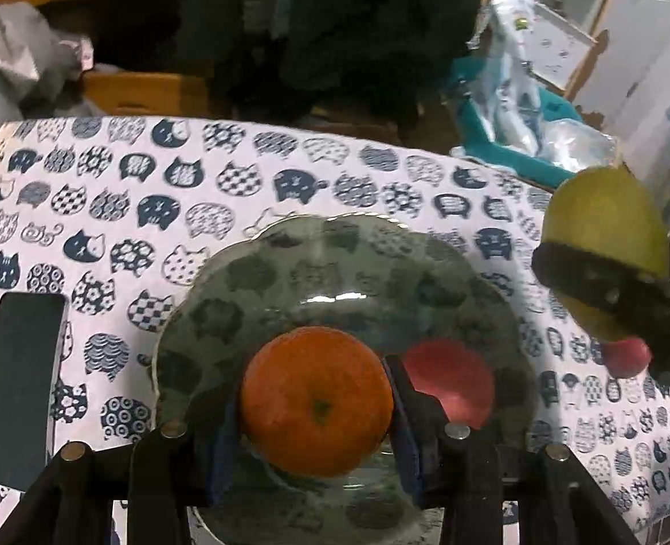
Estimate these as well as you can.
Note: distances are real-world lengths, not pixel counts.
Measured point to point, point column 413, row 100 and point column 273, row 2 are 14.5 in apart.
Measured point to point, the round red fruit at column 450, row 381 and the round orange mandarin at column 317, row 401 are 5.4 in apart.
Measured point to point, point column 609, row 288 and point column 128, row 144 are 14.8 in apart.
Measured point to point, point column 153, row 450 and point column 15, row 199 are 13.4 in apart.
